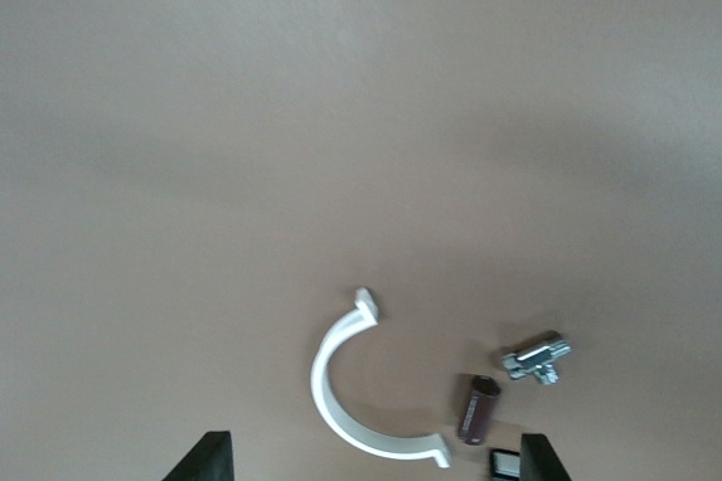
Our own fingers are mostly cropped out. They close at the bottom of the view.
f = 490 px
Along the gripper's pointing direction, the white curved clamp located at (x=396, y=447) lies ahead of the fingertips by 309 mm.
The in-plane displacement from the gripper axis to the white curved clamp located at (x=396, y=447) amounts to 1 mm left and 136 mm down.
